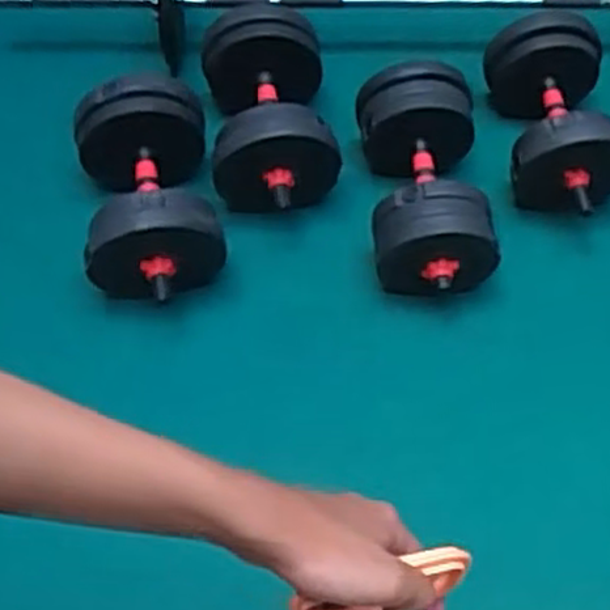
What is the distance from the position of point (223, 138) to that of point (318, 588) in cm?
97.5

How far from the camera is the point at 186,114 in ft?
4.535

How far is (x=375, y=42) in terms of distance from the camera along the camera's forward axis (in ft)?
5.387

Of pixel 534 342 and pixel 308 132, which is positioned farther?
pixel 534 342

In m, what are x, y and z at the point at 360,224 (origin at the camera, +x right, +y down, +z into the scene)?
(0.089, -0.128, 1.508)

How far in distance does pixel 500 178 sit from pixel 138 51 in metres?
0.637

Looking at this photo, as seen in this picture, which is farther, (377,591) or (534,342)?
(534,342)

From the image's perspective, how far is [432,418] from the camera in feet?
5.033

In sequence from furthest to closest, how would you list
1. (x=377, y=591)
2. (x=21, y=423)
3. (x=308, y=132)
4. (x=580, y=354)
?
1. (x=580, y=354)
2. (x=308, y=132)
3. (x=377, y=591)
4. (x=21, y=423)

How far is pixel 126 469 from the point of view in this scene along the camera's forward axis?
43.0 cm

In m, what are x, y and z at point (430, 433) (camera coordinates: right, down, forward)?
(0.200, 0.205, 1.534)

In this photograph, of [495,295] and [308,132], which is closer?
[308,132]

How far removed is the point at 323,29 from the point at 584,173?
0.553 meters

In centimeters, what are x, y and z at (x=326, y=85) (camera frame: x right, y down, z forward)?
(3.7, -38.3, 163.9)

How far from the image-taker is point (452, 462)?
1.520 metres

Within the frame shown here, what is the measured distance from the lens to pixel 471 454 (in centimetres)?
151.5

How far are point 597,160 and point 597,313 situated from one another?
261 millimetres

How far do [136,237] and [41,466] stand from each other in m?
0.887

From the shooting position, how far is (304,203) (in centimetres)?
143.5

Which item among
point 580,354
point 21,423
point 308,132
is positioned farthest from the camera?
point 580,354

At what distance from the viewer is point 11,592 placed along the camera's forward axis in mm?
1106

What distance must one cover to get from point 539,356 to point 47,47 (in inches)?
37.19

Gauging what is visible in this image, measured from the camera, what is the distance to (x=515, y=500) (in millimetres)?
1493
